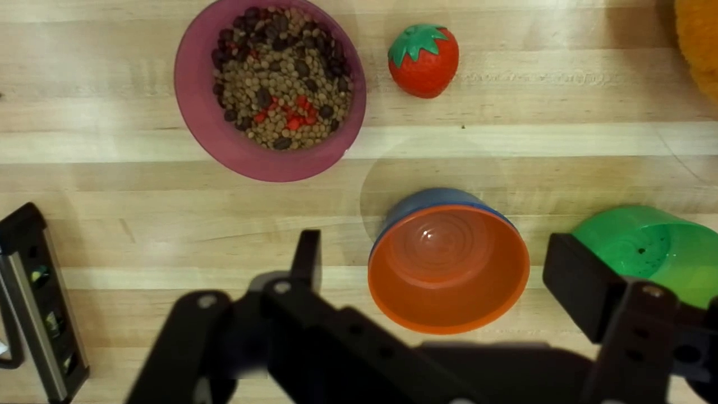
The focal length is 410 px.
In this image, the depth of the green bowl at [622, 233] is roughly 31 cm.
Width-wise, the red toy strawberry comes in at 4 cm.
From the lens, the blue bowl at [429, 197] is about 31 cm away.
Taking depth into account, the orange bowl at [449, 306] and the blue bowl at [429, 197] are 10 cm apart.
